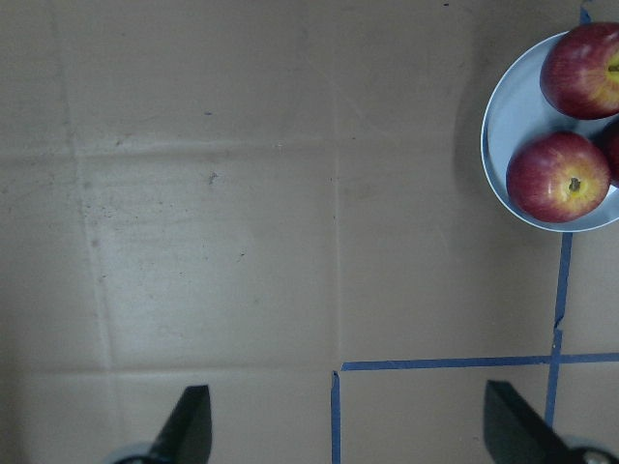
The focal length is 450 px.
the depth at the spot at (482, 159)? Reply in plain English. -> Maybe 43.3 cm.
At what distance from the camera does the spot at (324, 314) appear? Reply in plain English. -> Maybe 46.7 cm.
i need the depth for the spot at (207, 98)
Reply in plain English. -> 42.1 cm, roughly.
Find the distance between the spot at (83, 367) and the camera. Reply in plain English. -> It's about 47.8 cm away.
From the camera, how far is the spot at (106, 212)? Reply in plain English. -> Somewhere near 44.3 cm.
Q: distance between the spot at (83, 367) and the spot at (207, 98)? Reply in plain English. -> ~31.3 cm
